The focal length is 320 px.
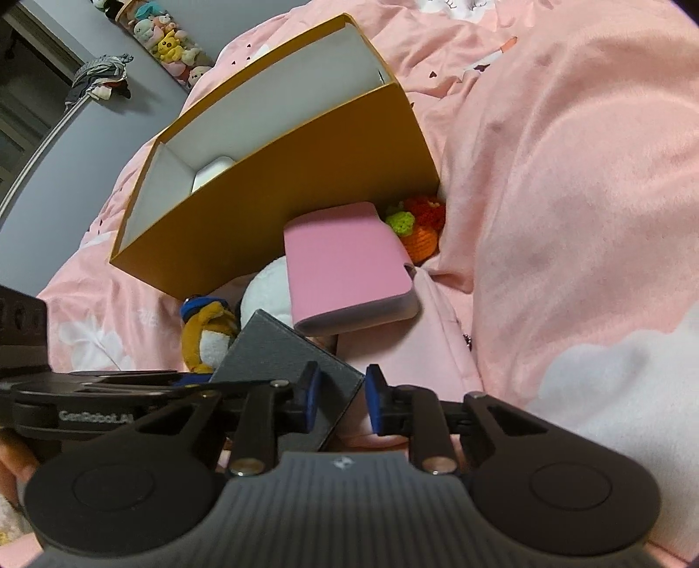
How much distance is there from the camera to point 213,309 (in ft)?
0.83

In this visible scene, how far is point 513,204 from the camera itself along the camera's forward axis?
0.15 meters

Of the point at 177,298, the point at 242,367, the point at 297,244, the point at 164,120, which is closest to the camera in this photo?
the point at 242,367

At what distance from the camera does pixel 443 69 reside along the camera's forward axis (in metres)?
0.30

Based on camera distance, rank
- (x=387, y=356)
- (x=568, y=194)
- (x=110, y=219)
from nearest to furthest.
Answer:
(x=568, y=194) → (x=387, y=356) → (x=110, y=219)

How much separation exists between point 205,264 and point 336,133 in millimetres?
173

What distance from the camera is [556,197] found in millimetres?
124

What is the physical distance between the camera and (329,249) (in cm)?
21.3

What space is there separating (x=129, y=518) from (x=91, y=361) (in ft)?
1.22

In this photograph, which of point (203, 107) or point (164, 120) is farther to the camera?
point (164, 120)

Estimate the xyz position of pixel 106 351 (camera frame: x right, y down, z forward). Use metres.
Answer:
(-0.282, 0.068, 0.310)

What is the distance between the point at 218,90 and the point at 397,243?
0.31 m

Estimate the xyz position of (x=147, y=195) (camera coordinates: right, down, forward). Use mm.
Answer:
(-233, -118, 325)

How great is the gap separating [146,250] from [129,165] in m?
0.54

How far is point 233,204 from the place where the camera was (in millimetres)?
229

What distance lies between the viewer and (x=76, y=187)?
1.07m

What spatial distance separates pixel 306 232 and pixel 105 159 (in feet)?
5.41

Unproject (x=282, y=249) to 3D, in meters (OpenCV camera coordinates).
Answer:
(-0.055, -0.040, 0.283)

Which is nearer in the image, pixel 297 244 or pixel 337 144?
pixel 337 144

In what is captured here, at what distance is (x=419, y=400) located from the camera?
0.295 feet

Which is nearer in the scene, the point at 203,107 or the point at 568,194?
the point at 568,194

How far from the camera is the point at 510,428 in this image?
0.07 m

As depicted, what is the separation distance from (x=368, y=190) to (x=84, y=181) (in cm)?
158.1
